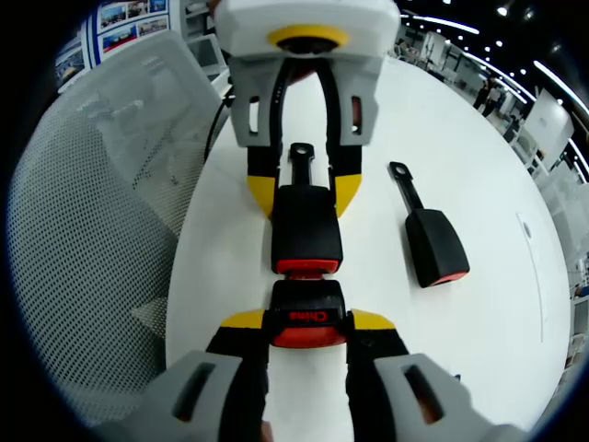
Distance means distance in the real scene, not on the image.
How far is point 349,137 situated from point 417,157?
188 millimetres

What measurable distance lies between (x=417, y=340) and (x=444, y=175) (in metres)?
0.234

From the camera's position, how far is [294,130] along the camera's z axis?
0.243 m

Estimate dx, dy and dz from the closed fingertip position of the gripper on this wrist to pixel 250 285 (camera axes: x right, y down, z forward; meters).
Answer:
(-0.042, -0.015, 0.015)

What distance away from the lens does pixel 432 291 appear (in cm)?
14.3

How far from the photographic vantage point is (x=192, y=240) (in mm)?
155

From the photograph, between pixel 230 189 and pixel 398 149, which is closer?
pixel 230 189

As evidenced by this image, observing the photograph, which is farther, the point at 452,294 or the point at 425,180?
the point at 425,180

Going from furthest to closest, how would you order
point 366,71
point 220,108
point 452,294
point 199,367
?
point 220,108, point 452,294, point 366,71, point 199,367

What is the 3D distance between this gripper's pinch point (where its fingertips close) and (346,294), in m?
0.036

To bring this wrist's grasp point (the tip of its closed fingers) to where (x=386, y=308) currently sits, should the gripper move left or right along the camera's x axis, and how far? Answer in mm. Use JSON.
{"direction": "right", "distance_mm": 65}

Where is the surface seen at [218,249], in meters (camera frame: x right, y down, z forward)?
(-0.069, 0.020, 0.154)

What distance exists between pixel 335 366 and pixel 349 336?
4.8 centimetres

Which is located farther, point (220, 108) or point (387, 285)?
point (220, 108)

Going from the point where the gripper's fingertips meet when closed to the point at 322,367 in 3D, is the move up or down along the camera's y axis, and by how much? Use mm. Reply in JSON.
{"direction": "down", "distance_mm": 41}

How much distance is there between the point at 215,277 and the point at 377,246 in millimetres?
140

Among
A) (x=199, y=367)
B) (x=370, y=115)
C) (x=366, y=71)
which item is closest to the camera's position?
(x=199, y=367)

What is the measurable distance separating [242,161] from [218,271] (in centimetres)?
12.6

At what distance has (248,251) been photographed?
0.154m

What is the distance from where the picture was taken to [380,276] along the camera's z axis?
15.0 centimetres

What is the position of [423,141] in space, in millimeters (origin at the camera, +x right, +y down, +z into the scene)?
(215, -147, 269)

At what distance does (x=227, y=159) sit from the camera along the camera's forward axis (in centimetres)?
20.8

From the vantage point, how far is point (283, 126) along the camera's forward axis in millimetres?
247

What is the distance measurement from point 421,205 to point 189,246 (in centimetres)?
23.4

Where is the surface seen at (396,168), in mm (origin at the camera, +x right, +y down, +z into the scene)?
(116, -70, 211)

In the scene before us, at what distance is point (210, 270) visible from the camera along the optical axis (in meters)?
0.144

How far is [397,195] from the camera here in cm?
19.6
